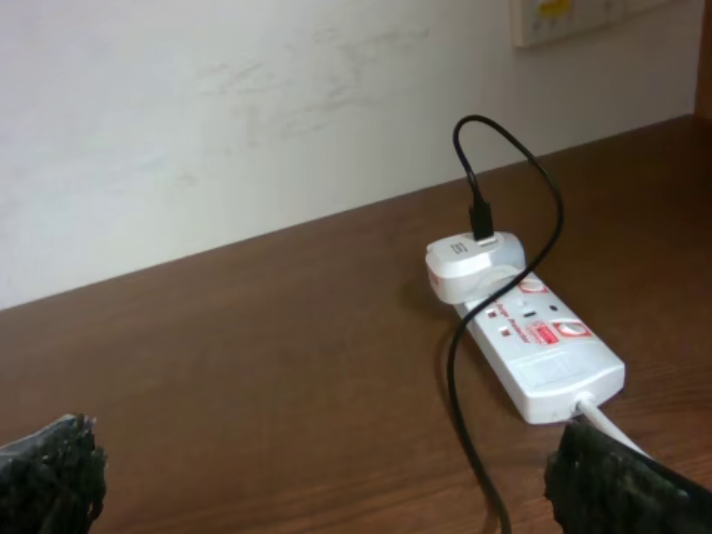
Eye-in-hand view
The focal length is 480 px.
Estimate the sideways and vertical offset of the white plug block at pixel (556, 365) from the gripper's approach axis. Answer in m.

0.136m right, then 0.103m down

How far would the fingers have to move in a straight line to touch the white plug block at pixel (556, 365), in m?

~0.238m

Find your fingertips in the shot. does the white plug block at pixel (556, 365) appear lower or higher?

higher

